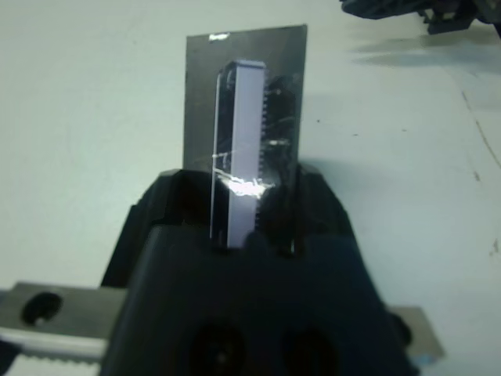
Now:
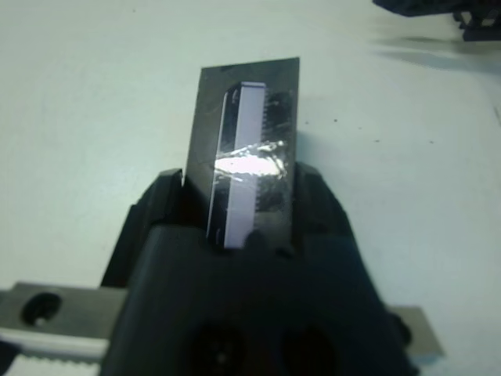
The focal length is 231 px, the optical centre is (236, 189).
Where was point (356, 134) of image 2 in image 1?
[336, 130]
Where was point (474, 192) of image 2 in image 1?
[444, 169]
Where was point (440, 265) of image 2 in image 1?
[415, 233]
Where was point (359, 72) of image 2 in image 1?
[336, 76]
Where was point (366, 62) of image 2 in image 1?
[342, 67]
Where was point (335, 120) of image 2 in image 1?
[318, 120]
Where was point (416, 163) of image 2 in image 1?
[390, 150]
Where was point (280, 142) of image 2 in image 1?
moved
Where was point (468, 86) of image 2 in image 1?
[436, 76]
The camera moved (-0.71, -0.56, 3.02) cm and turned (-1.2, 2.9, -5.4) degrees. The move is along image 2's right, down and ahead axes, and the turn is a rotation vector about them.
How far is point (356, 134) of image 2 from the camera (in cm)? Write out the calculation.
In image 1: (336, 130)
Lens distortion: small
Corrected for the turn = (336, 130) rotated by (1.2, -2.9, 5.4) degrees = (328, 135)
Shift in x = 328 − 356 = -28 px
Pixels from centre = 328 − 236 = 92 px
Depth = (focal length × move right − pixels from centre × move ahead) ÷ shift = (231 × (-0.71) − 92 × 3.02) ÷ (-28) = (-164.01 − 277.84) ÷ (-28) = -441.85 ÷ (-28) = 15.8 cm
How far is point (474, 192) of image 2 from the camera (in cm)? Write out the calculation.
In image 1: (444, 169)
Lens distortion: too large to triangulate
Depth by eye ≈ 14.0 cm
